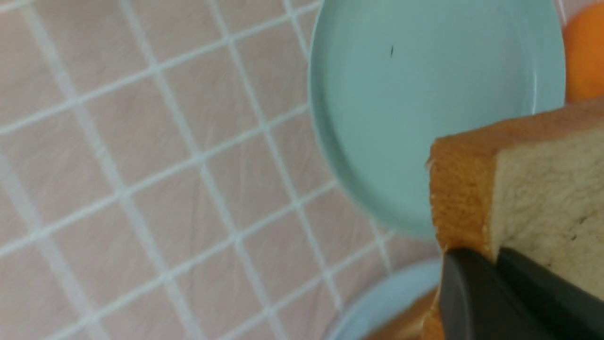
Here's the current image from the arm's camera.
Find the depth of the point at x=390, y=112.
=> The point at x=390, y=112 sits 0.281 metres from the camera.
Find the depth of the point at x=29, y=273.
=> The point at x=29, y=273 sits 0.207 metres from the camera.
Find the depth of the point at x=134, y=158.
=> The point at x=134, y=158 sits 0.222 metres from the camera.
